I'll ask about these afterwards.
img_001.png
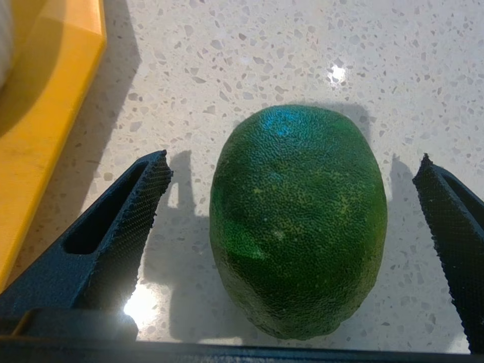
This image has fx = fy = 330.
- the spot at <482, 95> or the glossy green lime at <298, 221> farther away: the spot at <482, 95>
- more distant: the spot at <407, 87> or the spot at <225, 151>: the spot at <407, 87>
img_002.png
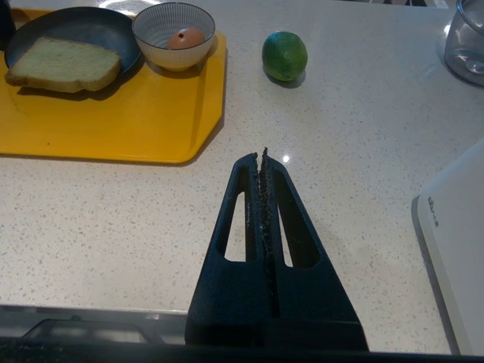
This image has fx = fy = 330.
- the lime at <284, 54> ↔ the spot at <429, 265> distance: 0.32 meters
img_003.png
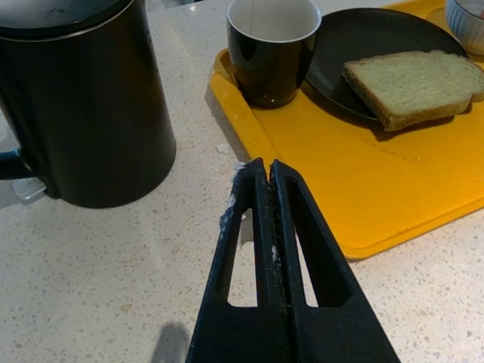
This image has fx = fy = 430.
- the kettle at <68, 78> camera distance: 0.28 meters
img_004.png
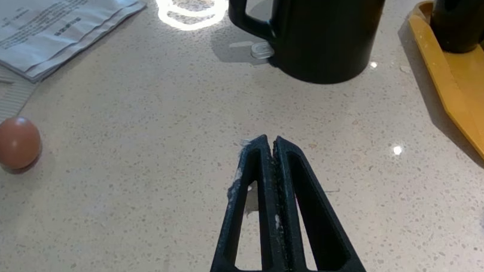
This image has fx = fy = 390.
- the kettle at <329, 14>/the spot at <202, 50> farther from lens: the spot at <202, 50>
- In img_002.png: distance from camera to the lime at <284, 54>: 0.46 meters
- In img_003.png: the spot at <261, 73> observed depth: 0.42 meters
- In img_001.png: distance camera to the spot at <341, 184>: 0.10 meters
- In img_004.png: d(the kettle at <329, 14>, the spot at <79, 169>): 0.31 meters
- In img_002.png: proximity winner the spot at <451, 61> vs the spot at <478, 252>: the spot at <478, 252>
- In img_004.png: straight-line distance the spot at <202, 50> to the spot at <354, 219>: 0.30 meters
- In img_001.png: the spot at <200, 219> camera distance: 0.15 meters
